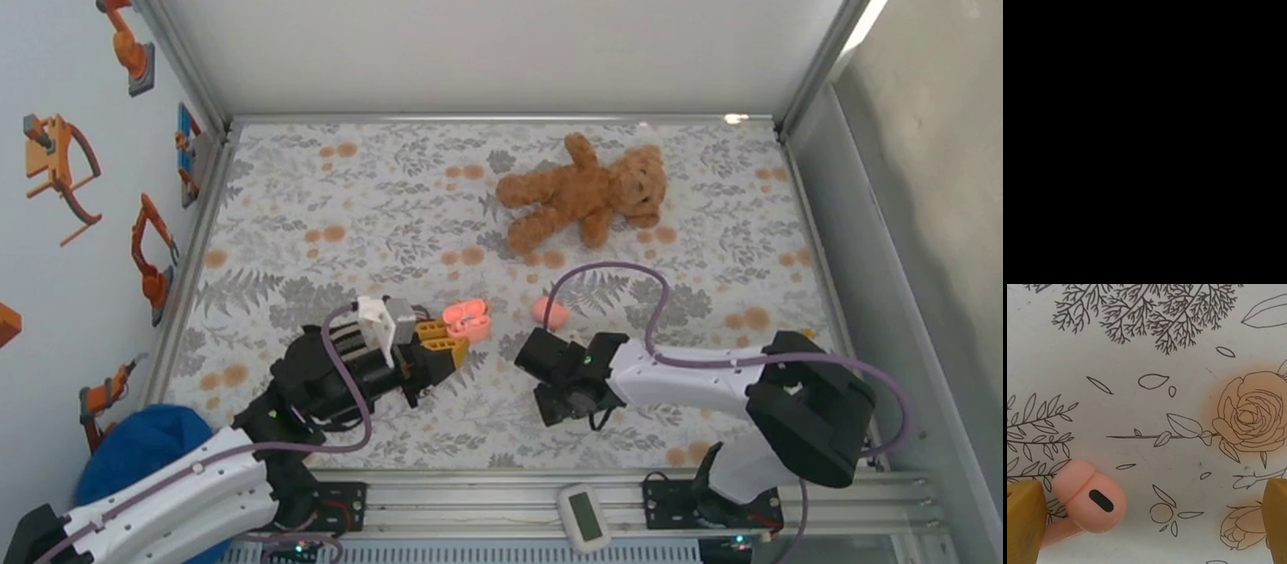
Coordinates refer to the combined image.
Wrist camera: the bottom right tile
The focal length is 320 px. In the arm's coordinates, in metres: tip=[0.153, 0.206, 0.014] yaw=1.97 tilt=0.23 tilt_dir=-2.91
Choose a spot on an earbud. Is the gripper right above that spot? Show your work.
Earbud: at (1089, 497)
Spot straight below the gripper: (1154, 486)
Offset right in the picture ≈ -0.018 m
Offset up in the picture ≈ 0.003 m
Picture right, in the arm's axes = (cos(yaw), sin(yaw)) = (cos(1.97), sin(1.97)) = (-0.389, 0.921)
Picture up, in the arm's axes = (-sin(yaw), cos(yaw)) = (-0.921, -0.389)
Move = offset right · picture right + offset up · picture up = -0.018 · (-0.389, 0.921) + 0.003 · (-0.921, -0.389) = (0.004, -0.018) m
Target = tip + move = (0.153, 0.206) + (0.004, -0.018) = (0.157, 0.188) m
Distance to move = √(0.004² + (-0.018)²) = 0.018 m
Lined up (within 0.02 m)? 0.018 < 0.02, so yes
